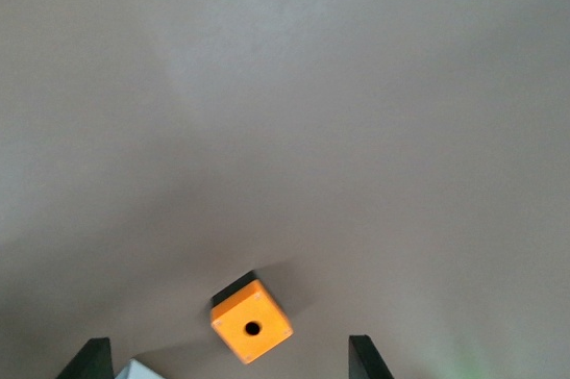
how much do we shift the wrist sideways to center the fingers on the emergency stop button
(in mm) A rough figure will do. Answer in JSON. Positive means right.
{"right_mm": 4}
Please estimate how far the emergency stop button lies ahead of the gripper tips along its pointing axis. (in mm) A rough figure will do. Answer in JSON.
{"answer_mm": 316}
